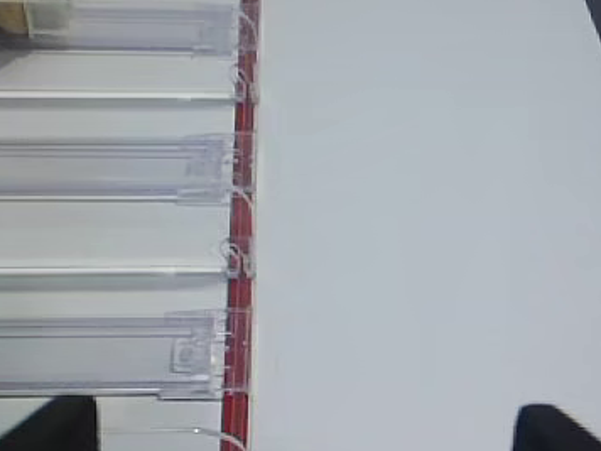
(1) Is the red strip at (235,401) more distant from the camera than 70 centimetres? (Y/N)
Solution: N
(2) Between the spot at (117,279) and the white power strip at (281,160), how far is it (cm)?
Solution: The camera can't see the white power strip from here.
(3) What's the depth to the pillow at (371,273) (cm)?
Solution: No pillow in view, so I can't say.
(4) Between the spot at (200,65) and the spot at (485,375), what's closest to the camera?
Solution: The spot at (485,375)
